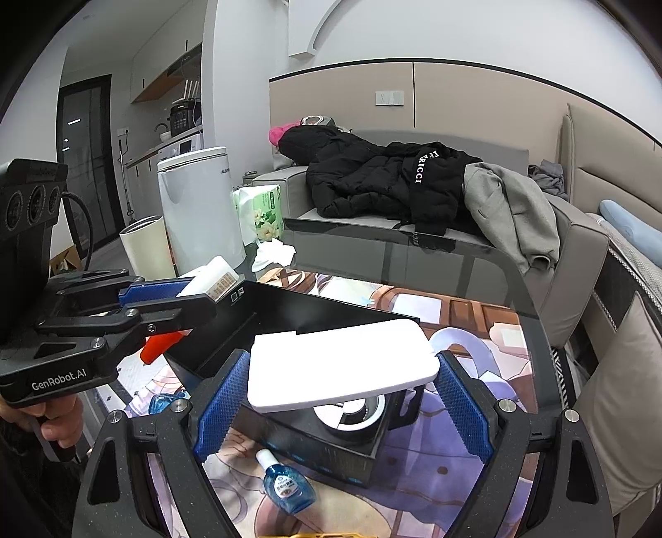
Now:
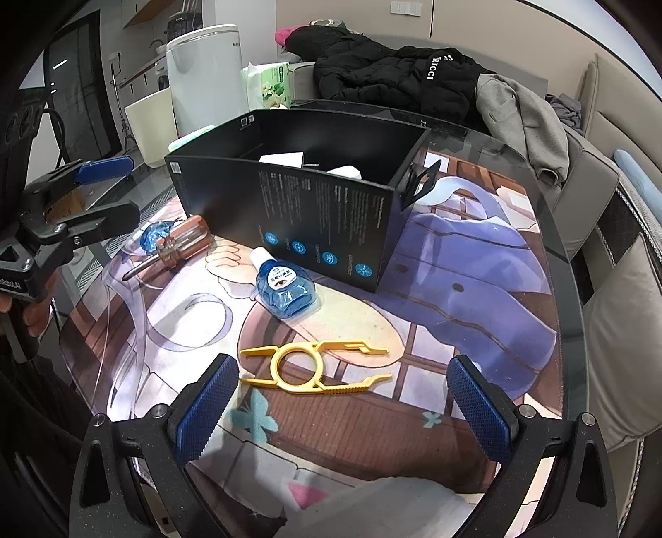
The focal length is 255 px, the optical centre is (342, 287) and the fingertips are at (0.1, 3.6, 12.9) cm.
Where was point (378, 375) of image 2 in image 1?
out of view
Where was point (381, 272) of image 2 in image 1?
[372, 470]
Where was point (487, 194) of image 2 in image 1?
[479, 342]
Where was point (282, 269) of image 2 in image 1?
[285, 479]
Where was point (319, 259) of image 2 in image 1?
[316, 467]
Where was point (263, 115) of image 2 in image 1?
[253, 285]
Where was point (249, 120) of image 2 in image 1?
[239, 294]
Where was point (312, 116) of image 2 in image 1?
[303, 298]
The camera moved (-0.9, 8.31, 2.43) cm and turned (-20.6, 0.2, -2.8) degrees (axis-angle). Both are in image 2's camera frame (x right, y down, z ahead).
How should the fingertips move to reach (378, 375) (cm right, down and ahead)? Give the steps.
In image 1: out of view, so can't triangulate
Estimated depth ≈ 11.9 cm
Right of the camera ≈ 1.8 cm
Down from the camera ≈ 4.3 cm
Offset = (right, down, depth) - fingertips = (1.8, 4.3, 11.9) - (0.1, 3.6, 12.9) = (1.7, 0.7, -1.0) cm
Between the fingers? yes
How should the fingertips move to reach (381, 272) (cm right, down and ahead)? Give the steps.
In image 1: (372, 470)
Lens distortion: too large to triangulate
Estimated depth ≈ 15.3 cm
Right of the camera = (x - centre x) · depth / focal length = (381 - 342) · 15.3 / 255 = 2.3 cm
Down from the camera = (y - centre y) · depth / focal length = (272 - 287) · 15.3 / 255 = -0.9 cm
Offset = (right, down, depth) - fingertips = (2.3, -0.9, 15.3) - (0.1, 3.6, 12.9) = (2.2, -4.5, 2.4) cm
Between the fingers? no
